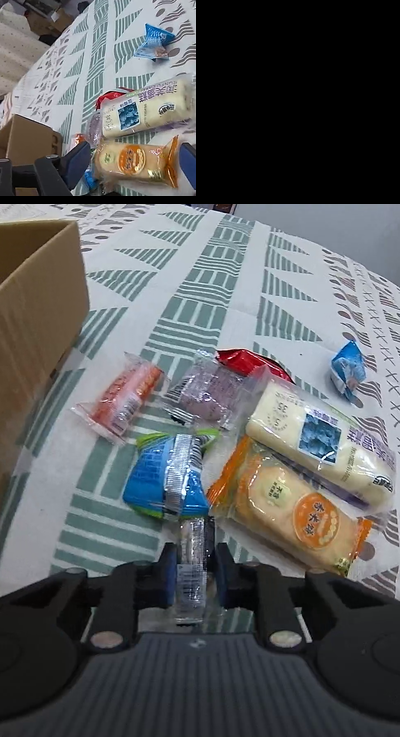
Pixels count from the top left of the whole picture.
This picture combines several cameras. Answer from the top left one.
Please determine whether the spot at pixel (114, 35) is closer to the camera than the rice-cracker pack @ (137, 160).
no
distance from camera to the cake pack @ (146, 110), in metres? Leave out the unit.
0.23
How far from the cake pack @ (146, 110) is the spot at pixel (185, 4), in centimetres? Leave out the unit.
18
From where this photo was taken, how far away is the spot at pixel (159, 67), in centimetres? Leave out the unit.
28
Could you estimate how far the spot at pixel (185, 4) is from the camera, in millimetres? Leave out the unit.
292
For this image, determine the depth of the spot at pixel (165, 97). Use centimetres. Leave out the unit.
21
